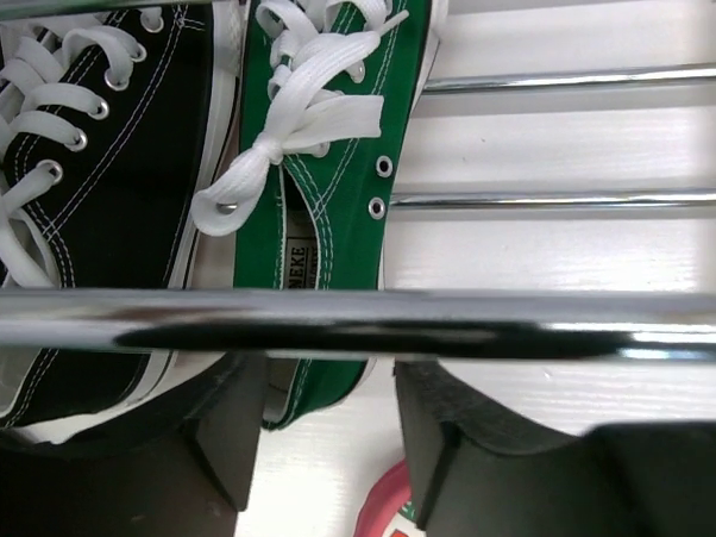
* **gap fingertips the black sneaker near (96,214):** 11.1 centimeters
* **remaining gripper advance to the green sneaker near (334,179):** 5.2 centimeters
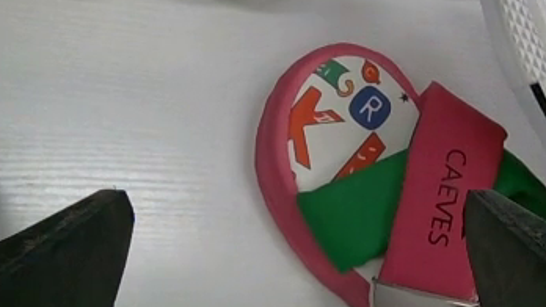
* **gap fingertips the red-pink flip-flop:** 15.7 centimeters
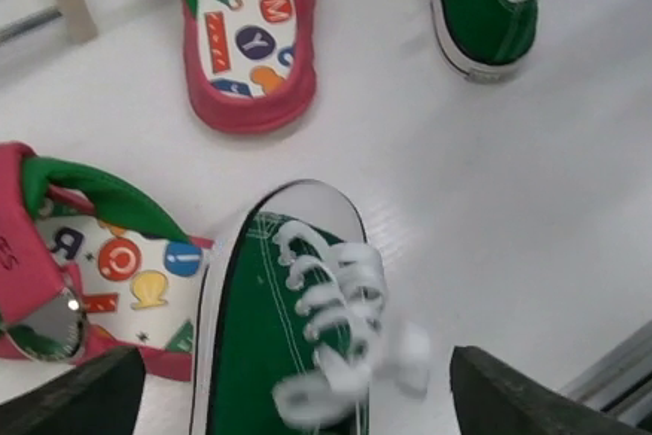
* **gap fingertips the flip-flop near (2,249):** 21.2 centimeters
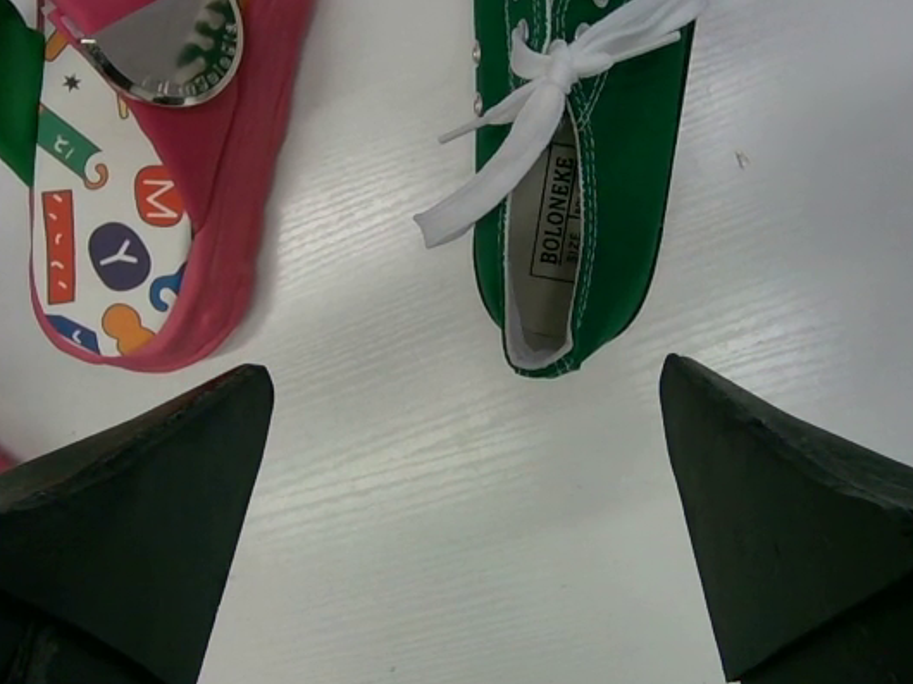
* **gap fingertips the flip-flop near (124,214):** 17.4 centimeters
